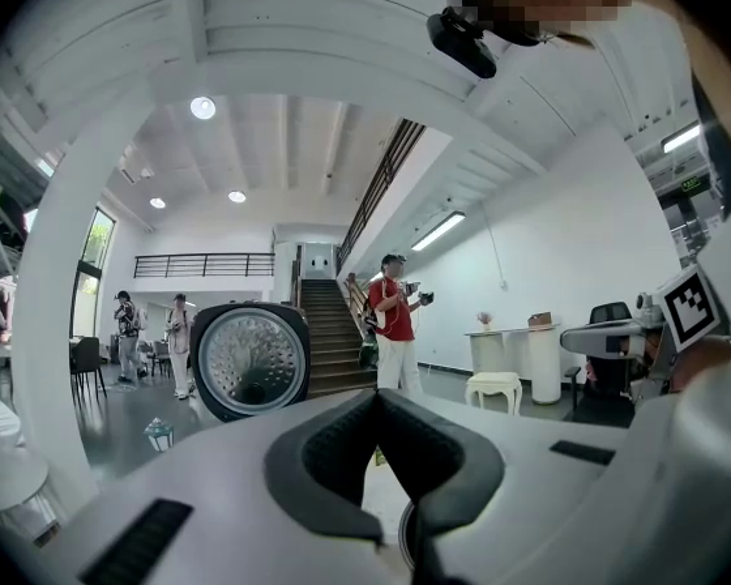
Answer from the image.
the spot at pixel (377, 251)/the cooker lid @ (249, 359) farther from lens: spot at pixel (377, 251)
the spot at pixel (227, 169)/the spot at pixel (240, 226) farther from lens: spot at pixel (240, 226)
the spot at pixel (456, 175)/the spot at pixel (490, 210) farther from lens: spot at pixel (490, 210)
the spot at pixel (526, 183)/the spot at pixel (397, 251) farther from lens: spot at pixel (397, 251)
